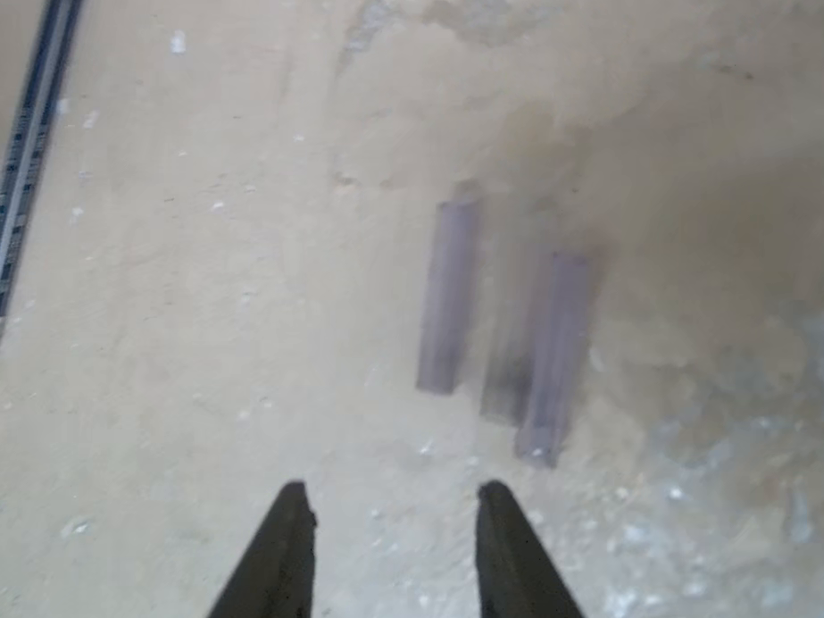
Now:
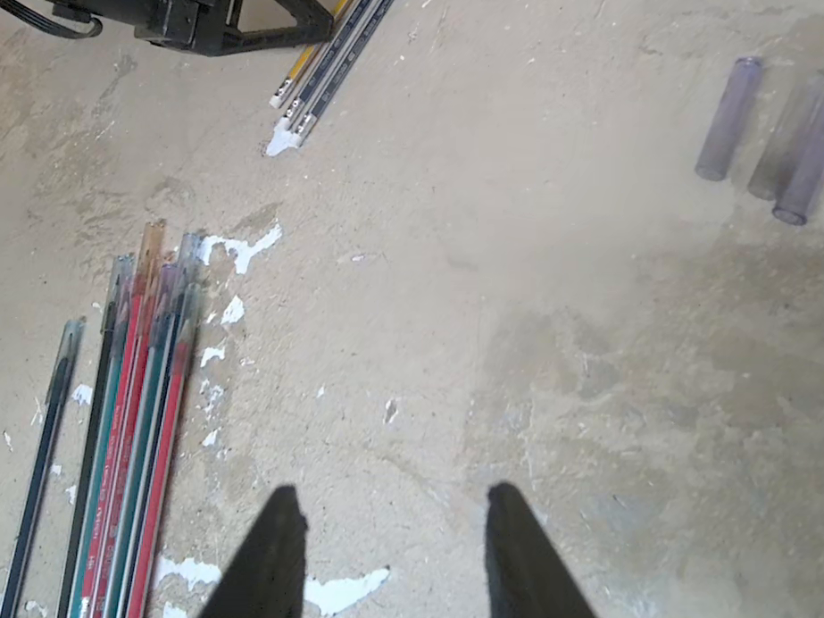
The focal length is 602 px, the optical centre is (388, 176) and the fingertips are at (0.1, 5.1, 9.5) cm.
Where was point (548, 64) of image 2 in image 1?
[236, 210]
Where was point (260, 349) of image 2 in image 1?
out of view
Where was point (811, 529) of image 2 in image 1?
out of view
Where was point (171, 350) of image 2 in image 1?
out of view
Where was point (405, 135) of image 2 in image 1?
[100, 334]
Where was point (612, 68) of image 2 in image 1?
[308, 211]
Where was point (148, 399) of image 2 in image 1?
out of view
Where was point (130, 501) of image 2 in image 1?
out of view
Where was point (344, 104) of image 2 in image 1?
[28, 291]
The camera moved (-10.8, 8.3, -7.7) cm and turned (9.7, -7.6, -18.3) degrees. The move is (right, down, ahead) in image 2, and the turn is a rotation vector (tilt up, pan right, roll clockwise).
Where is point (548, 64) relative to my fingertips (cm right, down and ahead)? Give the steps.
Same point in image 1: (236, 210)
Lens distortion: small
With the camera's turn undone = (236, 210) rotated by (-9.7, 7.6, 18.3) degrees = (297, 273)
Parallax in x = 297 - 548 = -251 px
Pixels from centre = 297 - 388 = -91 px
Depth = (focal length * move right - pixels from centre * move ahead) / parallax = (602 * (-10.8) - (-91) * (-7.7)) / (-251) = (-6501.6 - 700.7) / (-251) = -7202.3 / (-251) = 28.7 cm
Right of the camera ≈ 7.6 cm
Down from the camera ≈ -5.0 cm
Offset = (right, down, depth) - fingertips = (7.6, -5.0, 28.7) - (0.1, 5.1, 9.5) = (7.5, -10.1, 19.2) cm
Would closing now pinch that exact spot? no
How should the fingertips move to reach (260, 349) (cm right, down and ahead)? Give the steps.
Same point in image 1: out of view, so can't triangulate
Depth ≈ 29.9 cm
Right of the camera ≈ -6.4 cm
Down from the camera ≈ 8.0 cm
Offset = (right, down, depth) - fingertips = (-6.4, 8.0, 29.9) - (0.1, 5.1, 9.5) = (-6.5, 2.9, 20.4) cm
Would closing now pinch that exact spot? no
